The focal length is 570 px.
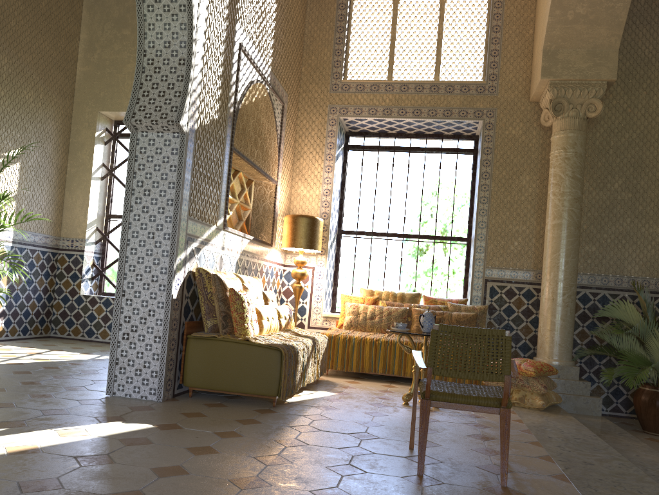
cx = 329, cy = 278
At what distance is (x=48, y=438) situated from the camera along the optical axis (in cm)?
469

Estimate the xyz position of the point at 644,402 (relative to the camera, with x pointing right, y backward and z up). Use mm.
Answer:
(4892, -8848, -1909)

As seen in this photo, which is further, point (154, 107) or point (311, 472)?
point (154, 107)

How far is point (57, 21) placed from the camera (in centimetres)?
1180

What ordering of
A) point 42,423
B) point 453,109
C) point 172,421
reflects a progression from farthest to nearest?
1. point 453,109
2. point 172,421
3. point 42,423

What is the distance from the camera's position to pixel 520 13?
10.9 metres

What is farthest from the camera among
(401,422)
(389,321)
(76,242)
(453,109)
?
(76,242)

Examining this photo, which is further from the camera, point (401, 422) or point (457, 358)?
point (401, 422)

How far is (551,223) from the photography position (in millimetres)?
9828

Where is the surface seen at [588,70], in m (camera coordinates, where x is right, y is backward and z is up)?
(4.35, -9.56, 3.50)

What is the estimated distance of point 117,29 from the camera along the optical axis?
1239 centimetres

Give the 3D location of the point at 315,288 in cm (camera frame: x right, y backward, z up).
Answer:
(-28, -1134, -18)

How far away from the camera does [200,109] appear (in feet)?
22.9

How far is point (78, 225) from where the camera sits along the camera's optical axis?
12334mm

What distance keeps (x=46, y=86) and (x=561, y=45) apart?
9.90 m

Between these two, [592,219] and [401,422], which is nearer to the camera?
[401,422]

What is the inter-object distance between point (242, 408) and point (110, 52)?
9452 millimetres

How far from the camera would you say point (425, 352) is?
7.90 m

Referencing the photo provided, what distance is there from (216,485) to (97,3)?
12.2 m

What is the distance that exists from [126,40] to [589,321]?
11076 millimetres

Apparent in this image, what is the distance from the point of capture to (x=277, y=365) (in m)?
6.66

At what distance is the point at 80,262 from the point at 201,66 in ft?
22.8

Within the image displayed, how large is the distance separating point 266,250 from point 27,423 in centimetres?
560
